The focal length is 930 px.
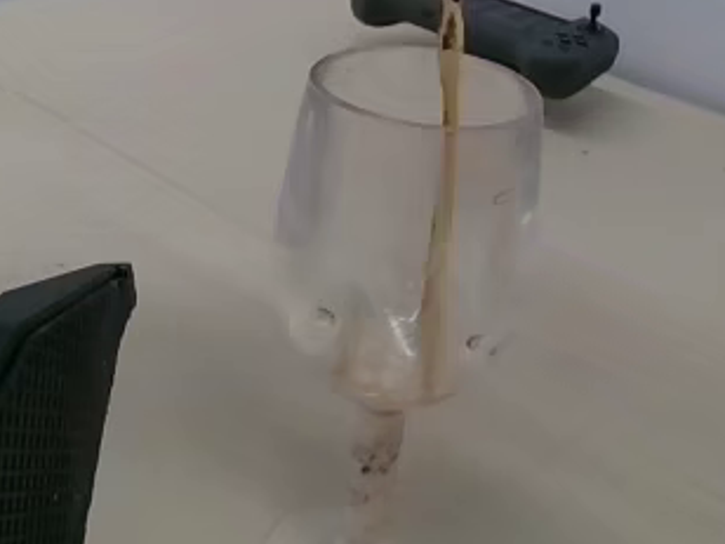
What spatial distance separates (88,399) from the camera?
89mm

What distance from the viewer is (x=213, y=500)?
0.333 meters

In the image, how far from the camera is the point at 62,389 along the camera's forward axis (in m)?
0.082

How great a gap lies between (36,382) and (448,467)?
295 millimetres

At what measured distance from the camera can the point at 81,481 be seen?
3.41 inches

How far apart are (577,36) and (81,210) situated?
36.3cm

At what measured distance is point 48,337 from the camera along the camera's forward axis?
0.079 metres

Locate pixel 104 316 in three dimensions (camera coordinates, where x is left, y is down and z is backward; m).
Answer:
(0.026, 0.004, -0.094)

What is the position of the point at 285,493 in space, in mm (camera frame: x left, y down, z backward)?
(27, 79, -340)

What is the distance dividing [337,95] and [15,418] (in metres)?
0.181

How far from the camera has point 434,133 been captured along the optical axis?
222 millimetres

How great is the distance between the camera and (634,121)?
673 millimetres

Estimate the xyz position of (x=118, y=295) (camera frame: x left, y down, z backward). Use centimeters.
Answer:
(2.6, 0.2, -9.8)

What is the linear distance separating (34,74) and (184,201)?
21.5cm

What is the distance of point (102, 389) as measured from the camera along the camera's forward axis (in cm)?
9.4

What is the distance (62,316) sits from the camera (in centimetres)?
8.2
